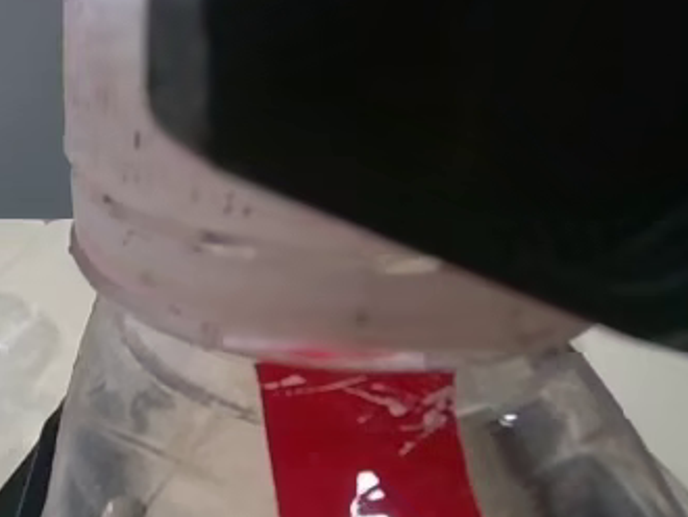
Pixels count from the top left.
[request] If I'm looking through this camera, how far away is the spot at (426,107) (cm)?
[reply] 5.2 centimeters
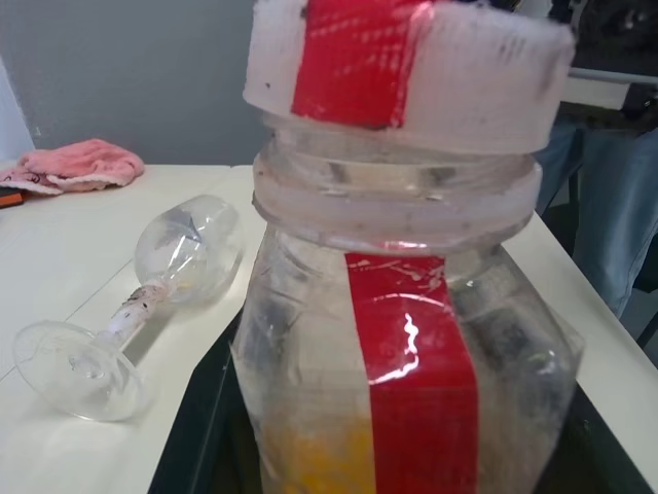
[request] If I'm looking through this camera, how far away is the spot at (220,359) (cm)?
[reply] 6.7 centimeters
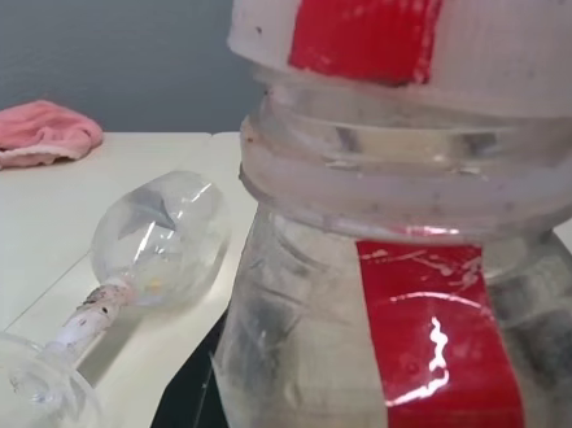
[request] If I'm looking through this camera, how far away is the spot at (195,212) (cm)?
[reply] 33.8 centimeters
